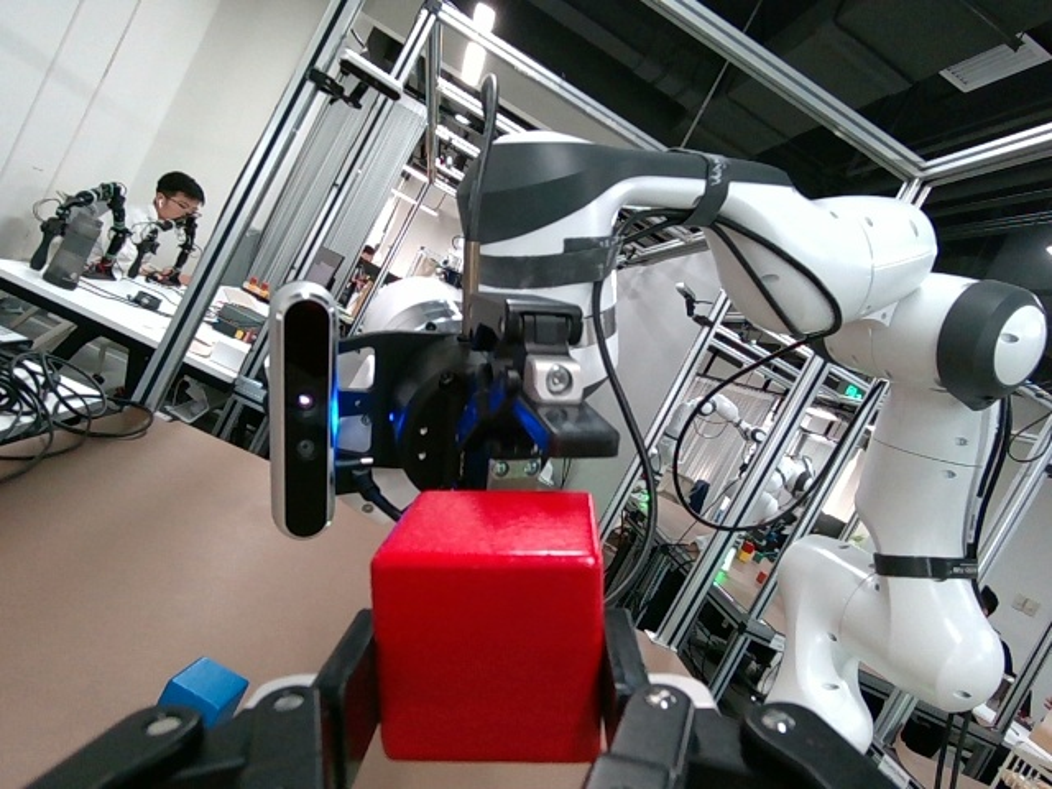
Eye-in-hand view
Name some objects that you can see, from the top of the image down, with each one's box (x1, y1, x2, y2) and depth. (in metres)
gray bottle: [43, 214, 102, 289]; 1.650 m
blue cube: [159, 658, 248, 728]; 0.520 m

